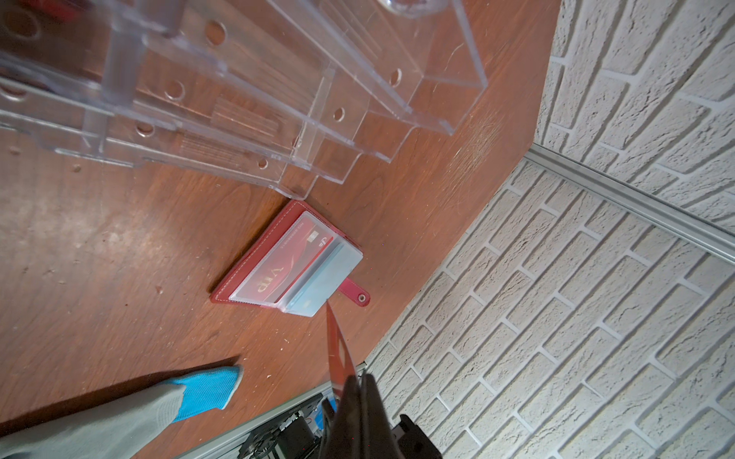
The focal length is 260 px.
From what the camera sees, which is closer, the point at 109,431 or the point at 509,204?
the point at 109,431

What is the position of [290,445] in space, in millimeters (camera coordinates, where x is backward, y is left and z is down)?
(-497, 135, 373)

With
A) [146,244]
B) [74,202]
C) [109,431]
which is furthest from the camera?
[109,431]

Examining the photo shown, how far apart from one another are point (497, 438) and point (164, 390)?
28.34 inches

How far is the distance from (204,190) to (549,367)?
756 mm

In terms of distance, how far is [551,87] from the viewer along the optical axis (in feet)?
1.548

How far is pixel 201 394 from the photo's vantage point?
267 millimetres

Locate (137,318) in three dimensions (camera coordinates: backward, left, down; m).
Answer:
(-0.177, 0.154, 0.051)

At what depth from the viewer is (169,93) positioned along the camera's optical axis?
120 millimetres

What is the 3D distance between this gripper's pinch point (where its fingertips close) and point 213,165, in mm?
139

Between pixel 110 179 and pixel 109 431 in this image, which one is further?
pixel 109 431

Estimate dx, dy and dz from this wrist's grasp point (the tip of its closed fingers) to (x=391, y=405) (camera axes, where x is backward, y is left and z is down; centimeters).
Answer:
(-66.1, -9.1, 40.6)

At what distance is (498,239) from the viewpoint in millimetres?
693

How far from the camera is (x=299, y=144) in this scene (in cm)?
18.4

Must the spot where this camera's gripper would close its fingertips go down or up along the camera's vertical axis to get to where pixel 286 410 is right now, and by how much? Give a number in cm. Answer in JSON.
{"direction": "down", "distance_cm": 26.3}

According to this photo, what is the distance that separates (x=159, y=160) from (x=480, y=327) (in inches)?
28.95

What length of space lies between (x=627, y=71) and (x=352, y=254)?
46.3cm

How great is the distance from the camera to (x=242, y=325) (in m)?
0.263

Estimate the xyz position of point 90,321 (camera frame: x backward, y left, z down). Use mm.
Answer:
(-156, 164, 46)

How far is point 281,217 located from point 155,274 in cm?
8.8

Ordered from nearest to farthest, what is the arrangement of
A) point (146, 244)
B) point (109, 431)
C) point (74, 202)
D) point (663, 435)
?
point (74, 202) < point (146, 244) < point (109, 431) < point (663, 435)

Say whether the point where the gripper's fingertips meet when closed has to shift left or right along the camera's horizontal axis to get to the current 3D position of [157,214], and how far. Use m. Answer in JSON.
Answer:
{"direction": "left", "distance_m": 0.116}

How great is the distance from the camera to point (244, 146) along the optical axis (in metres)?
0.157

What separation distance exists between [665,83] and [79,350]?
67.2 cm

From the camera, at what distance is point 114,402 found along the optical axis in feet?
0.649

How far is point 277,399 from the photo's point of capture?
450 millimetres

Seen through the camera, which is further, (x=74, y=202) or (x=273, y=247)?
(x=273, y=247)
